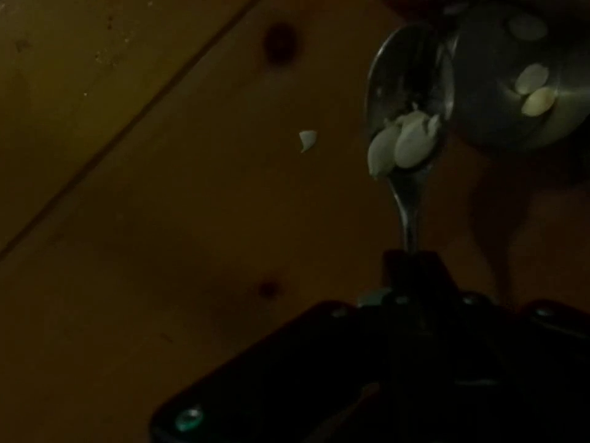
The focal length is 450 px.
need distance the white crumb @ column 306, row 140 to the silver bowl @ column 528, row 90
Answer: approx. 5 inches
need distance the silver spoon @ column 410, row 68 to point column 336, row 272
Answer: approx. 5 inches
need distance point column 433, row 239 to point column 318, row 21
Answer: approx. 5 inches
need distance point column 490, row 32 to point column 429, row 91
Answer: approx. 4 inches
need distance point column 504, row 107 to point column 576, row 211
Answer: approx. 3 inches
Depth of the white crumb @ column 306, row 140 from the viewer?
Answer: approx. 9 inches
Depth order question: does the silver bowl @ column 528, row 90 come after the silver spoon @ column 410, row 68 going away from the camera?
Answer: yes
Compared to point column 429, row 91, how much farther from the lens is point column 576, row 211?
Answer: approx. 3 inches
